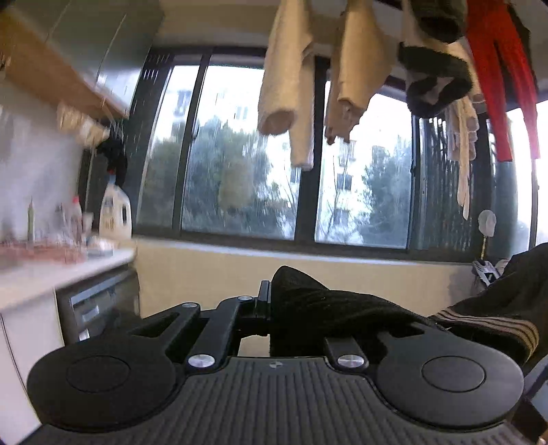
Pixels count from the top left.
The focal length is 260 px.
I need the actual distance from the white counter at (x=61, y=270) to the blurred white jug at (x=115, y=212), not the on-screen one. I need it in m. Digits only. 0.69
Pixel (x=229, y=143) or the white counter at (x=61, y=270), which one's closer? white counter at (x=61, y=270)
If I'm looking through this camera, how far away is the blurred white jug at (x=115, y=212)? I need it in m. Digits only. 1.27
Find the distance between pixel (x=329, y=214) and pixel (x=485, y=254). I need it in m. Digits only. 1.25
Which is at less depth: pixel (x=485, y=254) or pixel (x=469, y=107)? pixel (x=469, y=107)
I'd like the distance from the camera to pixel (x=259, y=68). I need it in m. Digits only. 1.45
